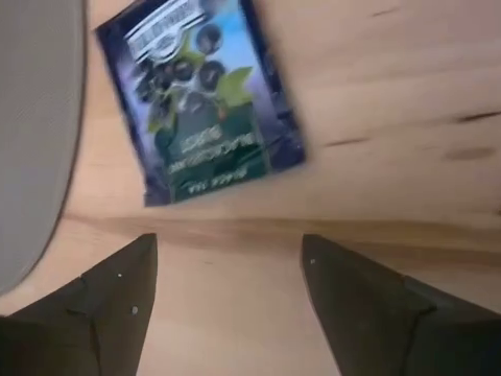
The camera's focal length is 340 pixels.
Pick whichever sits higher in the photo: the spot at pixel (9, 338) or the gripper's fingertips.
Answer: the gripper's fingertips
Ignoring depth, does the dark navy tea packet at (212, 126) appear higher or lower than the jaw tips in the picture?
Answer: higher
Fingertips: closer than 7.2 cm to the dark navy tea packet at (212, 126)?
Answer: yes
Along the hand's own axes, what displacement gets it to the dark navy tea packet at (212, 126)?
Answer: left: 0.7 cm, up: 3.5 cm, forward: 2.0 cm
